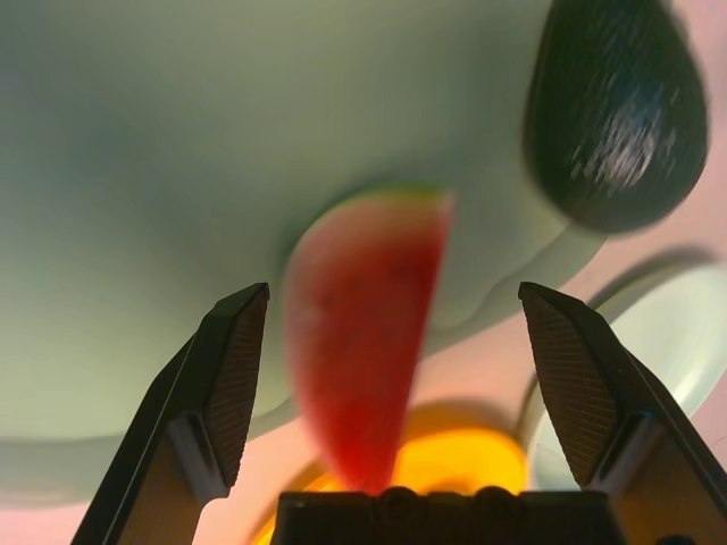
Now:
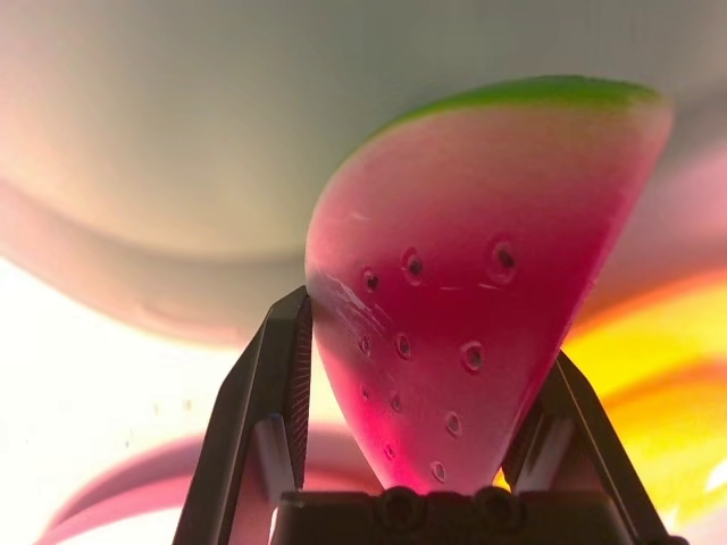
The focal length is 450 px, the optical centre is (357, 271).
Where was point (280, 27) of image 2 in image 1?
[131, 281]
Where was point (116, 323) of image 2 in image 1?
out of view
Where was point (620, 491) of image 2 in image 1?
on the gripper
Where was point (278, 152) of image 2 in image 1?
[117, 358]
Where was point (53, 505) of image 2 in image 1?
out of view
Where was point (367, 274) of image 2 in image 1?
moved
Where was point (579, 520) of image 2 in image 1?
on the gripper
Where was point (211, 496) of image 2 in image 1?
on the gripper
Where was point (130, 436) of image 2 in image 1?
out of view
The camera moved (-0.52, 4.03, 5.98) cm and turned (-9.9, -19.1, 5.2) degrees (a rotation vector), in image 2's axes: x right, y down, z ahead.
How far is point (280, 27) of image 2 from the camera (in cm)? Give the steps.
Match in image 1: (131, 281)
Lens distortion: small
Without the rotation = (131, 281) rotated by (9.9, 19.1, -5.2) degrees = (295, 217)
Disparity in y = 217 − 27 = 190 px
Pixels from centre = 217 − 271 = -54 px
Depth = (focal length × move down − pixels from centre × move ahead) ÷ disparity = (450 × 4.03 − (-54) × 5.98) ÷ 190 = (1813.5 − (-322.92)) ÷ 190 = 2136.42 ÷ 190 = 11.2 cm
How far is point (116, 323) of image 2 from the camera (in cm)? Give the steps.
Match in image 1: out of view, so can't triangulate
Depth ≈ 15.1 cm
